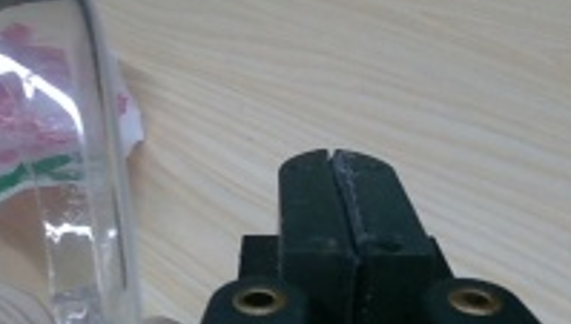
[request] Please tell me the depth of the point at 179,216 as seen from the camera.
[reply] I'd estimate 289 millimeters.
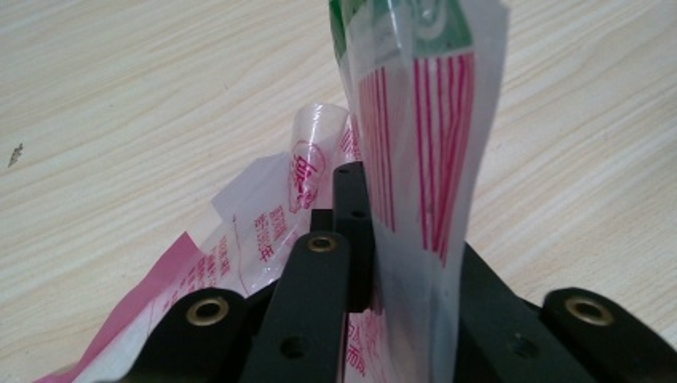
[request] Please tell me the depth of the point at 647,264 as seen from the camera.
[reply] I'd estimate 141 millimeters.
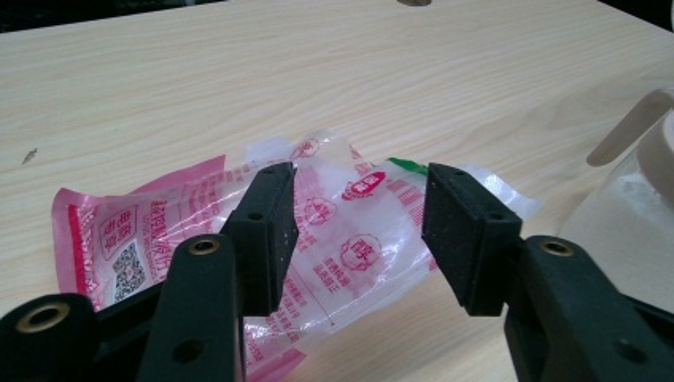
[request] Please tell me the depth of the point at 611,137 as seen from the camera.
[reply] I'd estimate 222 millimeters.
